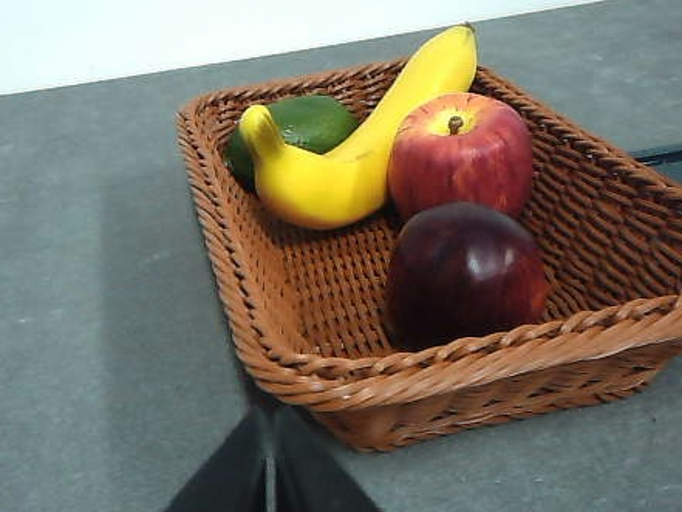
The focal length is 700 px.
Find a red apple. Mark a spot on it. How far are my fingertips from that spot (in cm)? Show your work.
Where the fingertips would meet: at (277, 429), depth: about 12.3 cm
Red apple: at (464, 143), depth: about 32.6 cm
Forward = object depth - fingertip depth = 32.6 - 12.3 = 20.3 cm
Right of the fingertips: about 8.9 cm
Down from the fingertips: about -8.4 cm
Straight-line distance = sqrt(forward^2 + right^2 + down^2) = sqrt(20.3^2 + 8.9^2 + (-8.4)^2) = 23.7 cm
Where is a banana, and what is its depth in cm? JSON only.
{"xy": [333, 189], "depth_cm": 35.5}
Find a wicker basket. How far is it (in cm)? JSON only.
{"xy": [650, 266], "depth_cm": 29.0}
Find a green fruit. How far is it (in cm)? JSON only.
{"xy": [316, 124], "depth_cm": 40.8}
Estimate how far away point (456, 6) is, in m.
0.746
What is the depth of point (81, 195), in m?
0.487
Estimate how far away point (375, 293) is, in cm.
34.2
